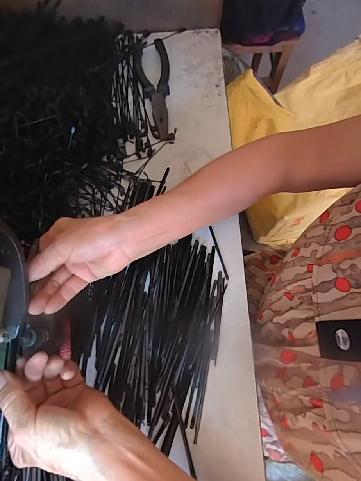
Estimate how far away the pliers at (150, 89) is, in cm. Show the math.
Opposite edges: (154, 40), (170, 140)
Physical size parallel to the image plane ≈ 15.6 cm
Apparent size = √((170 - 154)² + (140 - 40)²) = 101 px
Focal length ≈ 270 px
Distance = focal length × physical size / apparent size = 270 × 15.6 / 101 = 41.7 cm
